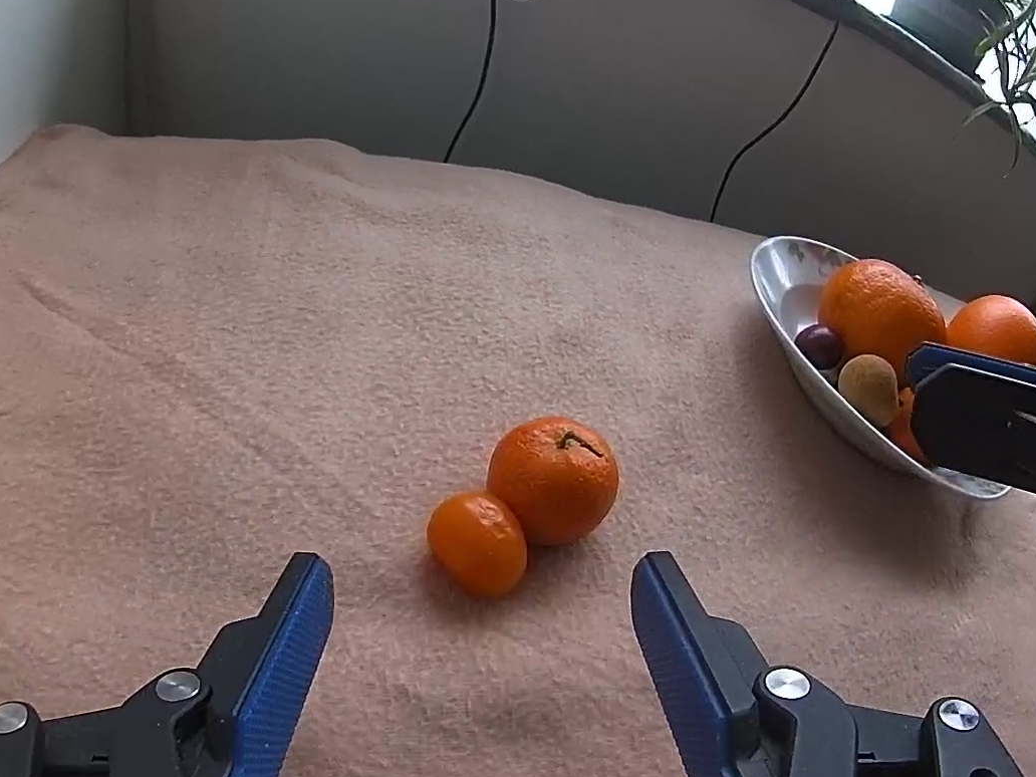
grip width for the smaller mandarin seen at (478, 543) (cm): 2.9
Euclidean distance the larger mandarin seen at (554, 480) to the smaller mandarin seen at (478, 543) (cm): 2.7
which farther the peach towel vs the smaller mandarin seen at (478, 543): peach towel
